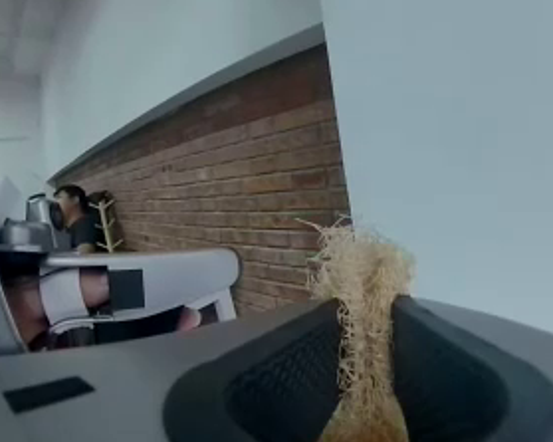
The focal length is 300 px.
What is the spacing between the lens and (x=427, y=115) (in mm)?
369

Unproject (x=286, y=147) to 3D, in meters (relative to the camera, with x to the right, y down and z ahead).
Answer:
(0.023, -0.206, 0.846)

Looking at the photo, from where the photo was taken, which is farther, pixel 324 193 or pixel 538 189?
pixel 324 193

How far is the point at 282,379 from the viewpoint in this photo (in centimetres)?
8.2

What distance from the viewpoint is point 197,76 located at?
84.6 cm

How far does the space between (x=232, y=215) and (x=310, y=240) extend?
1.135 feet

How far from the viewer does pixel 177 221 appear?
1.417m

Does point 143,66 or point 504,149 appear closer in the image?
point 504,149

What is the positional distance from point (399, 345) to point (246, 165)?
92.7cm

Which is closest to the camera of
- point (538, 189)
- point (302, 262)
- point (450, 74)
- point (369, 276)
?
point (369, 276)

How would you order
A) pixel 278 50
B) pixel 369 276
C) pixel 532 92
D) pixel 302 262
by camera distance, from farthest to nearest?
pixel 302 262, pixel 278 50, pixel 532 92, pixel 369 276

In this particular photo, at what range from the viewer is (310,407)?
0.095 meters

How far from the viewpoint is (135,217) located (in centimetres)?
180.4

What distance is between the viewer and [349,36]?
0.424 m

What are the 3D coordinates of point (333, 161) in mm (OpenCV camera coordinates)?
(142, -148, 742)

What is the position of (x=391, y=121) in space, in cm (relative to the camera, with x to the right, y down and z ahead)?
(17.1, -14.9, 41.4)

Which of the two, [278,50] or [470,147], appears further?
[278,50]

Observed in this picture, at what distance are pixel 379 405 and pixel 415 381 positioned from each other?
0.027 meters

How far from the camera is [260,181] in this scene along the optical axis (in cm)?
95.6

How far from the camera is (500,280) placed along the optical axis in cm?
35.6

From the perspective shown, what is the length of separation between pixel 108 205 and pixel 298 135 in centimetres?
182.9

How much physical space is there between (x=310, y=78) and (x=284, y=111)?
5.11 inches

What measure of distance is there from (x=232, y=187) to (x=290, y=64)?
1.540 ft
